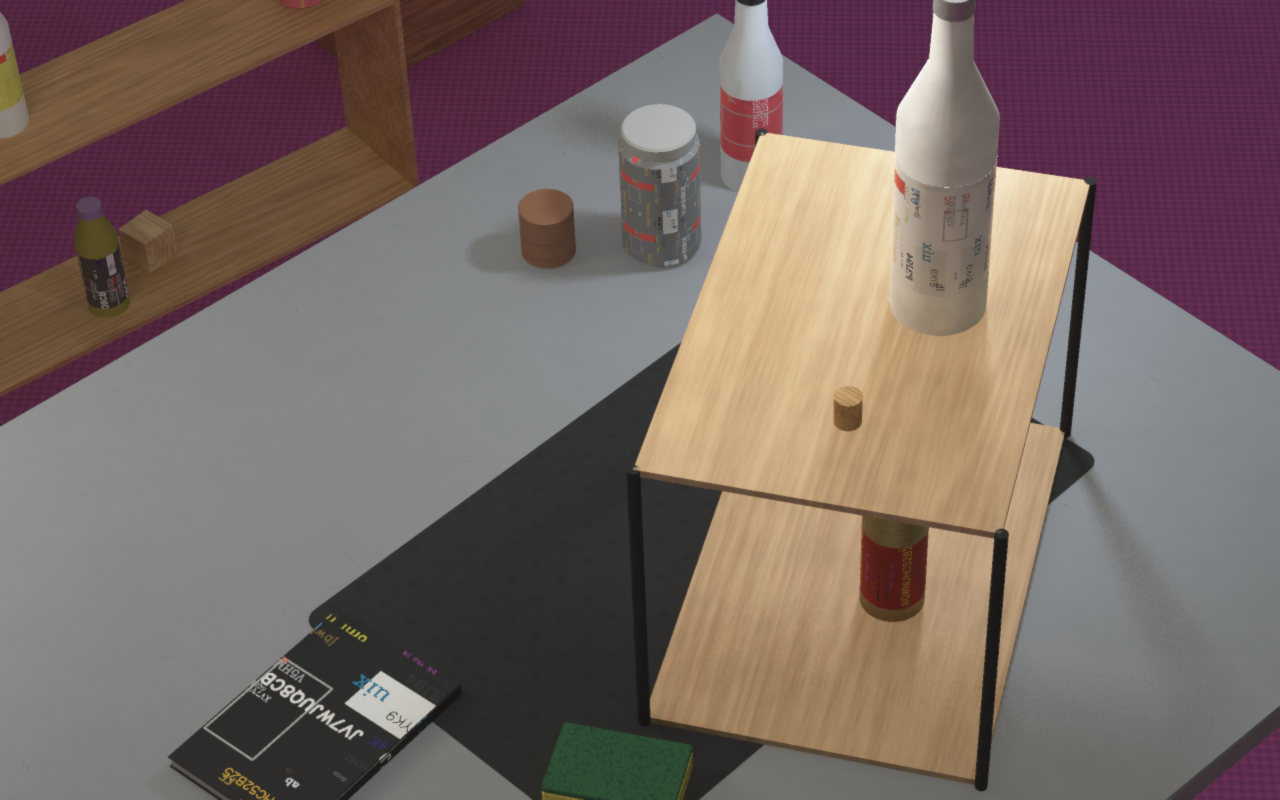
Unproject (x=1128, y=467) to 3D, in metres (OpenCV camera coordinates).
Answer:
(0.427, 0.059, 2.586)

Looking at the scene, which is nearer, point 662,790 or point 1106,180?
point 662,790

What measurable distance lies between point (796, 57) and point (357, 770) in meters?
2.370

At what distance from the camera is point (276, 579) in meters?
2.521

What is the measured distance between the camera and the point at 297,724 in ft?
7.835

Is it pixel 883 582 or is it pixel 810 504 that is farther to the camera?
pixel 883 582

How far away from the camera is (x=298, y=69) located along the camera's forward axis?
4543mm

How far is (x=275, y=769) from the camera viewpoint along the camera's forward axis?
2.356 m

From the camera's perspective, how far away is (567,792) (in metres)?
2.314

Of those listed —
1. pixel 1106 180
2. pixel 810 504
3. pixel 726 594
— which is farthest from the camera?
pixel 1106 180

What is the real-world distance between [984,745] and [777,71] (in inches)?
30.05

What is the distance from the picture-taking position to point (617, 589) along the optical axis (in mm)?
2500

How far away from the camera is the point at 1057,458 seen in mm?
2586

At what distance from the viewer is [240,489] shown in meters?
2.599

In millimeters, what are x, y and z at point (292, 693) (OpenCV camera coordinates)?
(-283, 239, 2412)

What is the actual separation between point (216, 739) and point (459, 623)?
23.0cm

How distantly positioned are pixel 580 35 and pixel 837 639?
7.497ft
